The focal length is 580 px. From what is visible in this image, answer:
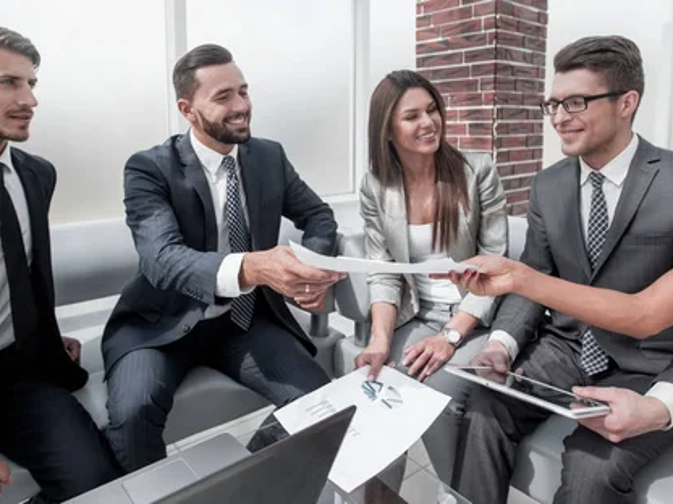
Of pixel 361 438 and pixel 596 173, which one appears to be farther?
pixel 596 173

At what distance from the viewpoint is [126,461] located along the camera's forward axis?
5.29 feet

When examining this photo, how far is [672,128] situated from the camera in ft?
11.6

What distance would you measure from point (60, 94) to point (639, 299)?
281 centimetres

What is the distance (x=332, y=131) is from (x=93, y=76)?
1.67m

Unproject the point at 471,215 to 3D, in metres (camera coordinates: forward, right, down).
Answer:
(2.10, 0.50, -0.13)

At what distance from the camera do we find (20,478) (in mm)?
1504

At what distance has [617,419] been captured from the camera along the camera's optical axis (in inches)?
49.0

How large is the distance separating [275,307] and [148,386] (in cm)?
54

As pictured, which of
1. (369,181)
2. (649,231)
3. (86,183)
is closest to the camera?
(649,231)

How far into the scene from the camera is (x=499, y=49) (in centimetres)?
359

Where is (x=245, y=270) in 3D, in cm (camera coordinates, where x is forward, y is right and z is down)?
(167, -26, 5)

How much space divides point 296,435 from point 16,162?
153 cm

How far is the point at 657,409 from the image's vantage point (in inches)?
50.2

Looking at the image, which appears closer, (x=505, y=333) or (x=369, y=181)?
(x=505, y=333)

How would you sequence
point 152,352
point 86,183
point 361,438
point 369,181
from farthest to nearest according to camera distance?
point 86,183 > point 369,181 > point 152,352 > point 361,438

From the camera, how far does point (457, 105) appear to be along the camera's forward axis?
153 inches

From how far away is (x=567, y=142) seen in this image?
5.57 ft

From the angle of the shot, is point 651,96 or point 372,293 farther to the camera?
point 651,96

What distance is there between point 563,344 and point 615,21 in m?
2.78

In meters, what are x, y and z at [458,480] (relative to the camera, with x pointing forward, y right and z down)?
(1.55, 0.33, 0.62)

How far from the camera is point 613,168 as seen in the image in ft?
5.35

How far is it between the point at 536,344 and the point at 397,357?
443 millimetres
